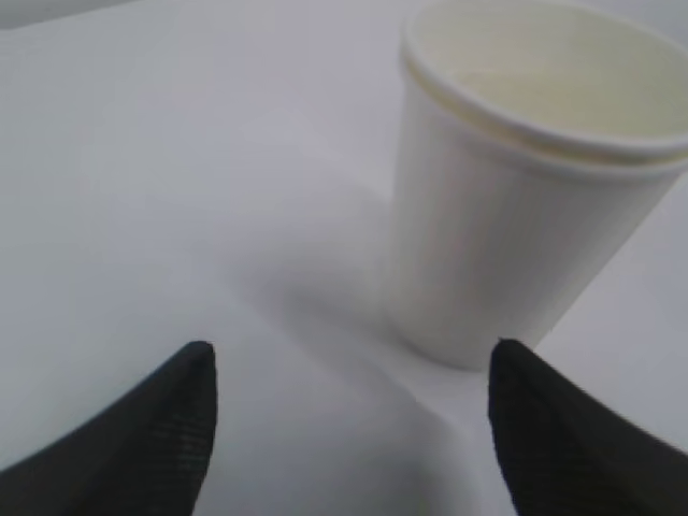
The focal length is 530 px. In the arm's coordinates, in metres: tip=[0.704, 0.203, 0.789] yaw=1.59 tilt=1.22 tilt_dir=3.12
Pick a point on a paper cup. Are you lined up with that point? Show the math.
Paper cup: at (518, 205)
Going straight down, the gripper lands at: (340, 434)
Gap right in the picture ≈ 0.026 m
Gap up in the picture ≈ 0.013 m
Picture right, in the arm's axes = (cos(yaw), sin(yaw)) = (cos(1.59), sin(1.59)) = (-0.019, 1.000)
Picture up, in the arm's axes = (-sin(yaw), cos(yaw)) = (-1.000, -0.019)
Move = gap right × picture right + gap up × picture up = 0.026 × (-0.019, 1.000) + 0.013 × (-1.000, -0.019) = (-0.013, 0.026) m
Target = tip + move = (0.704, 0.203) + (-0.013, 0.026) = (0.691, 0.229) m
Distance to move = √((-0.013)² + 0.026²) = 0.029 m
Lined up (within 0.02 m)? 0.029 ≥ 0.02, so no
